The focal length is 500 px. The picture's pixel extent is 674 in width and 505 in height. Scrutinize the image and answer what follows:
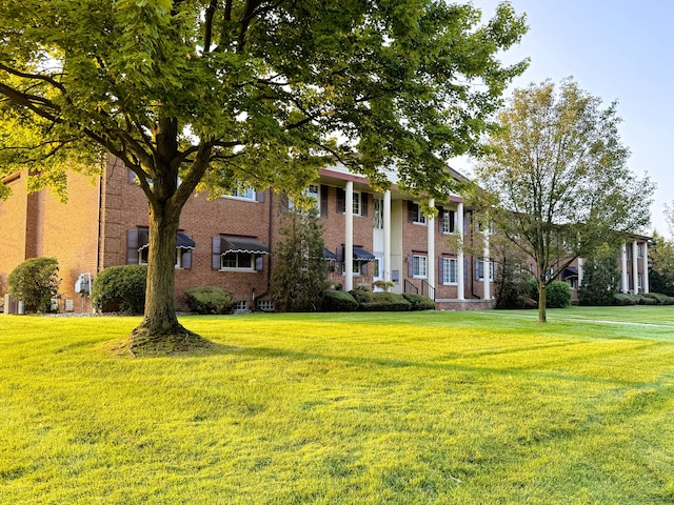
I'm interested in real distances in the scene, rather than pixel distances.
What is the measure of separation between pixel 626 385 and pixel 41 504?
6563 mm

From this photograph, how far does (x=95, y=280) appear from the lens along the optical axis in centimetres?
1623

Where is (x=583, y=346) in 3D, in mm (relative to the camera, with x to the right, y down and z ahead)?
(4916, 1876, 10016)

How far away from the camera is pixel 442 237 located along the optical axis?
29594mm

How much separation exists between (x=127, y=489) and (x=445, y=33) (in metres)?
7.53

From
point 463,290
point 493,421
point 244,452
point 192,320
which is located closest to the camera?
point 244,452

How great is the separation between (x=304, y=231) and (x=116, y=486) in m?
16.8

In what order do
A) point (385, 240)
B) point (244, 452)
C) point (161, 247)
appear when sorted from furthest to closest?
point (385, 240), point (161, 247), point (244, 452)

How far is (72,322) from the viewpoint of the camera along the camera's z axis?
1228 centimetres

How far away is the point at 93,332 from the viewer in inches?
390

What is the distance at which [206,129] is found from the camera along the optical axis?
6.51 m

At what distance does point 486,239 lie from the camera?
16766 millimetres

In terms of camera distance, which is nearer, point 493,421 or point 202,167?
point 493,421

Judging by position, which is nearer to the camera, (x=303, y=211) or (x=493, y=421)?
(x=493, y=421)

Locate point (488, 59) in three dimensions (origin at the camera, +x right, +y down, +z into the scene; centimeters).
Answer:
(261, -334, 870)

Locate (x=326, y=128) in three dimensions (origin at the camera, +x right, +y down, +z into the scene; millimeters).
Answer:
(-185, -2290, 9312)

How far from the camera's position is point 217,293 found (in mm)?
18047

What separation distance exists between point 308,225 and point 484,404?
50.1 ft

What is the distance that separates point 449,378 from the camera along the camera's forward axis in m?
6.54

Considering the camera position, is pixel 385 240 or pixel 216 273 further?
pixel 385 240

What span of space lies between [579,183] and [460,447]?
12.7m

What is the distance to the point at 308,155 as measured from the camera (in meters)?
10.1

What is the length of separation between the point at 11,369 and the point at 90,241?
12.5m
